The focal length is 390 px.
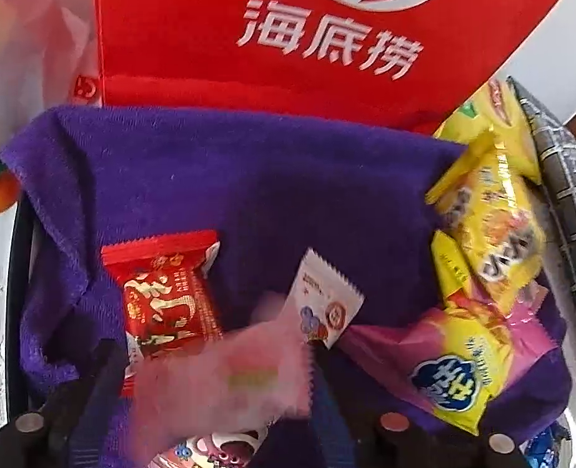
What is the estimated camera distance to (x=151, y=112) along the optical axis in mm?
182

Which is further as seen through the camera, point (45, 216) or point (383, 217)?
point (383, 217)

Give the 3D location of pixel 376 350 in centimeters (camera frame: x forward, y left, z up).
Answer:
(17.8, -4.4, -5.5)

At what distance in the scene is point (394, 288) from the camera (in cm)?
22.8

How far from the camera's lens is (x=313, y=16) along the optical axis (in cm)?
16.0

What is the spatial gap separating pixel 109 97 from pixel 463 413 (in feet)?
0.80

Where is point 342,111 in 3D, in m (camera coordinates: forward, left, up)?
(0.222, -0.034, 0.073)

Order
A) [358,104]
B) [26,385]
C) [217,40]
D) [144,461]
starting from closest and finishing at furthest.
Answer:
[26,385] < [144,461] < [217,40] < [358,104]

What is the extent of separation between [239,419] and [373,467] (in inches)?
3.15

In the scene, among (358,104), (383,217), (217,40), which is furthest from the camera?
(383,217)

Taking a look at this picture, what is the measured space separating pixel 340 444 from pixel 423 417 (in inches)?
5.37

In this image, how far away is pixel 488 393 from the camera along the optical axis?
159 millimetres

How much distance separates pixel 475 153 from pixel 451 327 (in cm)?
9.5

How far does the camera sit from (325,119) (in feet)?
0.73

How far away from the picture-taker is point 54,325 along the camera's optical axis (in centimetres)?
13.7

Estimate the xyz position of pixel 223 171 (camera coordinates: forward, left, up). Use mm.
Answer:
(214, 36, 36)

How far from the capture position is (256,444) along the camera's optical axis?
13.9 cm

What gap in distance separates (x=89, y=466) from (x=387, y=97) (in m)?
0.23

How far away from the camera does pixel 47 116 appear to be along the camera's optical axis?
0.514 ft

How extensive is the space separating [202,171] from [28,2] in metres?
0.14

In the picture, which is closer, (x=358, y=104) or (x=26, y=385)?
(x=26, y=385)

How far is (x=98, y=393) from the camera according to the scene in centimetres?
8.2

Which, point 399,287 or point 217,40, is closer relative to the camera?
point 217,40
